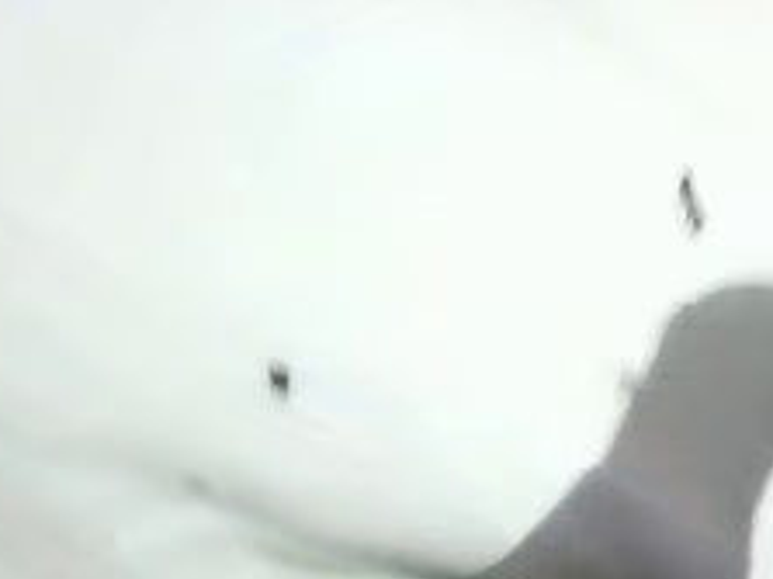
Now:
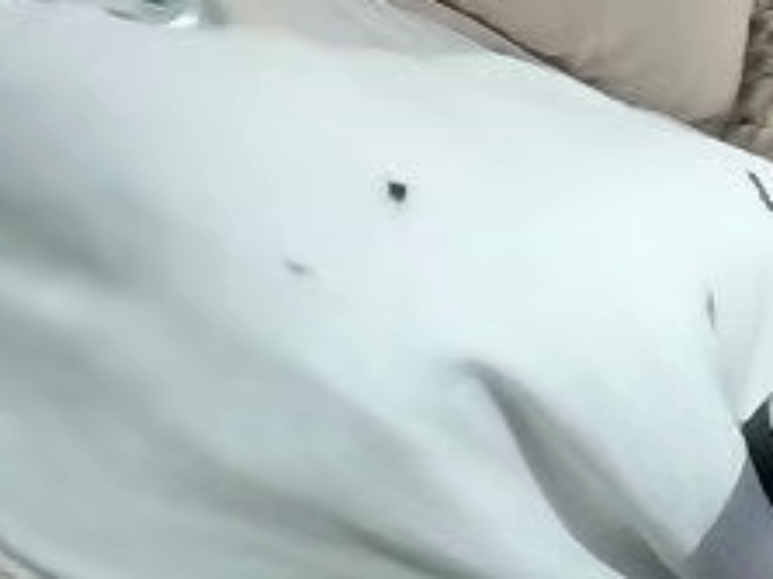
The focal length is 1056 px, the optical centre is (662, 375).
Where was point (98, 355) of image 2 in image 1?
out of view
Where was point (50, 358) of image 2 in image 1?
out of view
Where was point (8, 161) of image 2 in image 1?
out of view
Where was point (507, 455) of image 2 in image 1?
out of view
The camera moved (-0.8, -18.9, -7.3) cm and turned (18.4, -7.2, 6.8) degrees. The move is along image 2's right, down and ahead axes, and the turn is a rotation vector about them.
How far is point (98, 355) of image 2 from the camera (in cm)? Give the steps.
Same point in image 1: out of view, so can't triangulate
Depth by eye ≈ 9.7 cm
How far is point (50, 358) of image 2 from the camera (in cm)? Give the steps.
Same point in image 1: out of view, so can't triangulate
Depth by eye ≈ 9.7 cm
